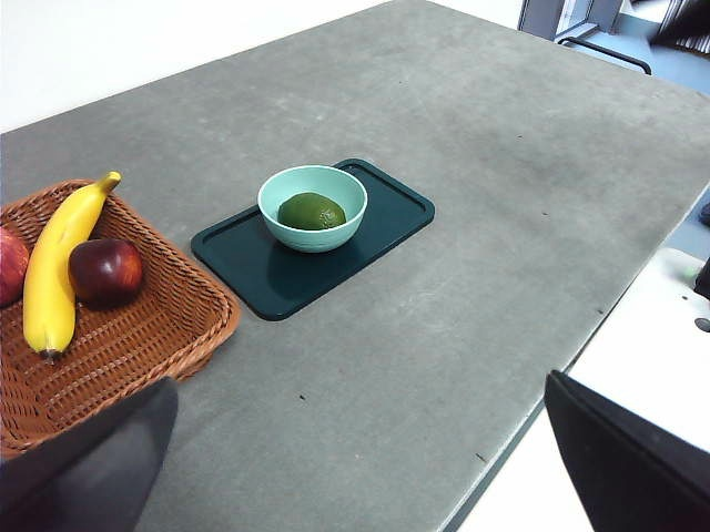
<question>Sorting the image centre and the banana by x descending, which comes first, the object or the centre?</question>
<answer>The centre</answer>
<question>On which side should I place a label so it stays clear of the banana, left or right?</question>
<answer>Right</answer>
